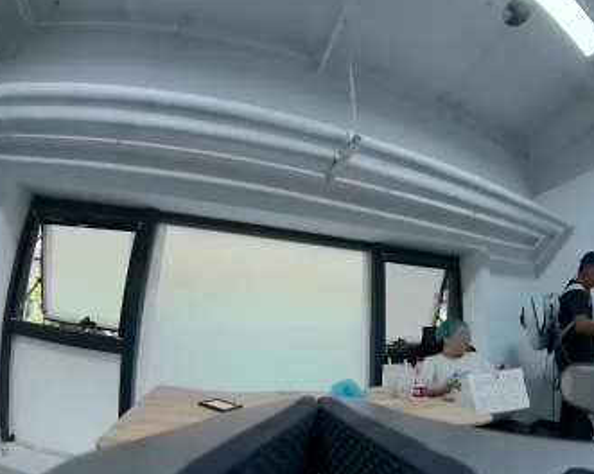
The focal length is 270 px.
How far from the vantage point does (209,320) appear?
1650 mm

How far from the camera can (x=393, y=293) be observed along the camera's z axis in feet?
7.115

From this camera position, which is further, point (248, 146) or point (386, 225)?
point (386, 225)

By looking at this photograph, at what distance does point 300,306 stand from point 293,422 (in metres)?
1.810

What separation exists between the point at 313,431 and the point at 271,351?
1.746 m

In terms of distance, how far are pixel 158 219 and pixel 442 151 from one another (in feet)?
7.513

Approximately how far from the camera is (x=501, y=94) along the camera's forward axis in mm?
2118

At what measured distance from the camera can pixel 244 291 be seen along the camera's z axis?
5.806 feet

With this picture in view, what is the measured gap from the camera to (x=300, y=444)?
82 mm

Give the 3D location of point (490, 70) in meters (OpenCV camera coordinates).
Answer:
(1.707, -1.542, 1.922)

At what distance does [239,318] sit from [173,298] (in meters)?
0.446

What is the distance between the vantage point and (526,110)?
220.6cm

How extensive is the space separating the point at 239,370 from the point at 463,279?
2043 mm

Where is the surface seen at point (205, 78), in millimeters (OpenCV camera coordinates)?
(-616, -1067, 1664)

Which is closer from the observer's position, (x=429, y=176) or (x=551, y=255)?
(x=429, y=176)

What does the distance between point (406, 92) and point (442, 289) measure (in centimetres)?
188.7

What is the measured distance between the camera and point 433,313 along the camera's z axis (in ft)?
7.385

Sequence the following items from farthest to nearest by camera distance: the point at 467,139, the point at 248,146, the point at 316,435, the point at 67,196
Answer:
the point at 467,139, the point at 67,196, the point at 248,146, the point at 316,435

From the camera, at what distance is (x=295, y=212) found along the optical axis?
167.9cm

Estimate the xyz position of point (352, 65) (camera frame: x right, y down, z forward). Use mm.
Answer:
(461, -1496, 2135)

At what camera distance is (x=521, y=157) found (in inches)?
104.17

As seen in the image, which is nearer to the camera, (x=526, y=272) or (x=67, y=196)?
(x=67, y=196)

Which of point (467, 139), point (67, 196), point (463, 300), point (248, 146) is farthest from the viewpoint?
point (467, 139)
